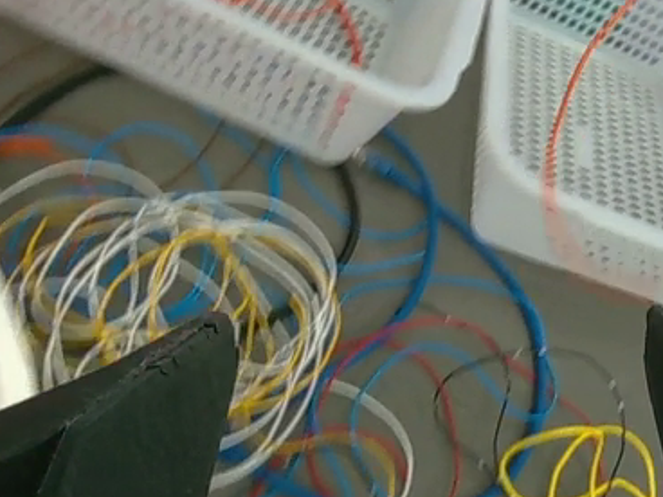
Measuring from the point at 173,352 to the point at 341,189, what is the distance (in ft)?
1.165

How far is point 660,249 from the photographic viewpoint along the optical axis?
0.387m

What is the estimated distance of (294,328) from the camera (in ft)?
1.329

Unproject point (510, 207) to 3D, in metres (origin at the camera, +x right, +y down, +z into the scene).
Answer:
(0.112, -0.025, 0.431)

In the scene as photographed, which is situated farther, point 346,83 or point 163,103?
point 163,103

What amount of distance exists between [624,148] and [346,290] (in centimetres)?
31.1

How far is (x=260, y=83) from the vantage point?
40.8 cm

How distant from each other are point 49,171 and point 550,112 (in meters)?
0.387

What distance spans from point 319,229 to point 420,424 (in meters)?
0.136

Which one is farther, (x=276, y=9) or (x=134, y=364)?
(x=276, y=9)

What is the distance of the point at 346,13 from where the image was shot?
546 millimetres

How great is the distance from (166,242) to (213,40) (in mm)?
113

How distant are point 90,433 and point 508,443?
35.4 centimetres

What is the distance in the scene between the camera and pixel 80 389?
0.351 feet

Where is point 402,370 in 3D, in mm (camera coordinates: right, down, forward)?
(42, 72, 415)

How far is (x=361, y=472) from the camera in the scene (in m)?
0.375

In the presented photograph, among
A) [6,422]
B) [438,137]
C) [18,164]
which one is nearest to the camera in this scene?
[6,422]

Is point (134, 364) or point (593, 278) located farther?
point (593, 278)

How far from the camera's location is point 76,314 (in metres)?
0.365

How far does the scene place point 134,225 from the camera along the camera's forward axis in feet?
1.304

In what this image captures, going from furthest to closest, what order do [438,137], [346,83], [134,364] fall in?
[438,137], [346,83], [134,364]

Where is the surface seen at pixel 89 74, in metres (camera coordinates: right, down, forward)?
(-0.148, -0.107, 0.456)

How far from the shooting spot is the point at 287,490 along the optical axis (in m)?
0.355
